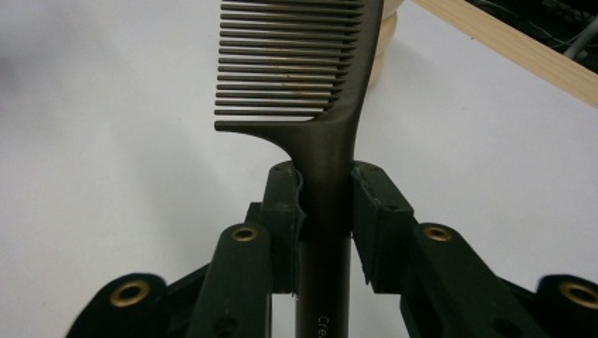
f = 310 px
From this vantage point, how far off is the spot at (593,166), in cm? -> 23.3 centimetres
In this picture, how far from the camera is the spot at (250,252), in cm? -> 6.4 centimetres
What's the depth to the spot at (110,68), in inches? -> 10.8 inches
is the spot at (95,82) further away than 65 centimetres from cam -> no
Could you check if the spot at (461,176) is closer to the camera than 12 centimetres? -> no
